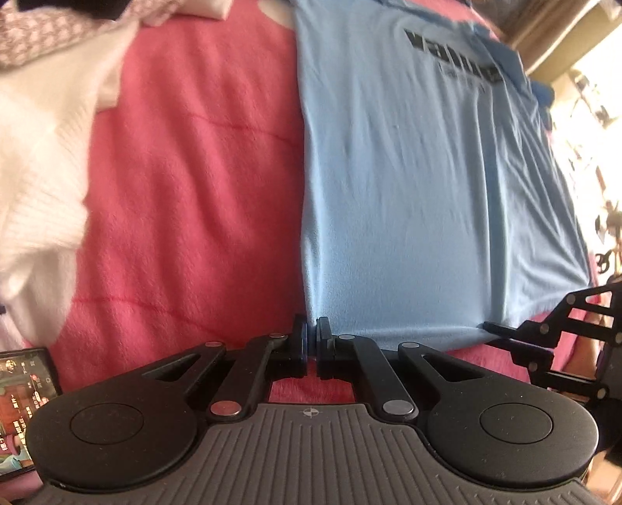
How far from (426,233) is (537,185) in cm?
23.2

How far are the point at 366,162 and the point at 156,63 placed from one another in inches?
6.95

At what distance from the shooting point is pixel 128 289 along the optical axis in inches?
5.17

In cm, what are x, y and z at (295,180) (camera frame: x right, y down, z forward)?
(-0.9, -4.8, 17.7)

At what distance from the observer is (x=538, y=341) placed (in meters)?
0.176

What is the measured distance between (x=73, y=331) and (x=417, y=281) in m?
0.214

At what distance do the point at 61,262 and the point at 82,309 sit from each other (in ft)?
0.092

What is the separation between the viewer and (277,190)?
0.171 metres

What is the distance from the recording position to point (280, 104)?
185 millimetres

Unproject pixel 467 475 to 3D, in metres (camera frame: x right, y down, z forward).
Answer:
(0.030, 0.042, 0.039)

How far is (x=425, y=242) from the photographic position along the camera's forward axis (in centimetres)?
19.8

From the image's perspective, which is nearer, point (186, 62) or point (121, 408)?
point (121, 408)

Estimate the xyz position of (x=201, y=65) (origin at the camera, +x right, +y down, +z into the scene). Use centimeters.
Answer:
(-8.0, -14.3, 17.1)

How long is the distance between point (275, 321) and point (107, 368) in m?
0.098

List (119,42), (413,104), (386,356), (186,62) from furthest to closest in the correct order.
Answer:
(413,104) > (186,62) > (119,42) > (386,356)

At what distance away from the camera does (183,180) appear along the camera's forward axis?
15.3cm

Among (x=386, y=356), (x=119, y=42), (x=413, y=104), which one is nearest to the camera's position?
(x=386, y=356)

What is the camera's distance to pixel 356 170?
189 millimetres

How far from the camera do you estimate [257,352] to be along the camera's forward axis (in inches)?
3.62

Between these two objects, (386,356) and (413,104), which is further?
(413,104)

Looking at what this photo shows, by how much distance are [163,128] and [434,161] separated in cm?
20.7

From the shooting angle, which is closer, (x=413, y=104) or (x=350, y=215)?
(x=350, y=215)

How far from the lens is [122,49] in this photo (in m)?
0.131
